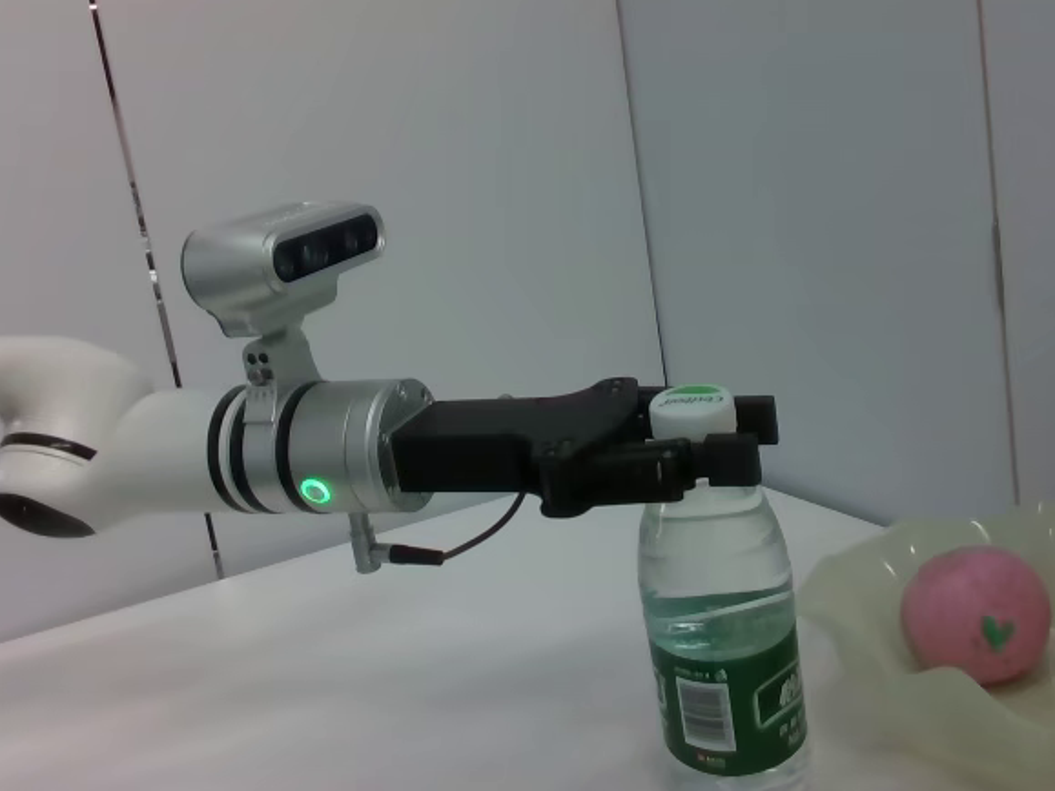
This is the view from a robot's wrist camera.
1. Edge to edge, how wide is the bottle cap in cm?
2.3 centimetres
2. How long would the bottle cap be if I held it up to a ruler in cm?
3.3 centimetres
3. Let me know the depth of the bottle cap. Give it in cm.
43.1 centimetres
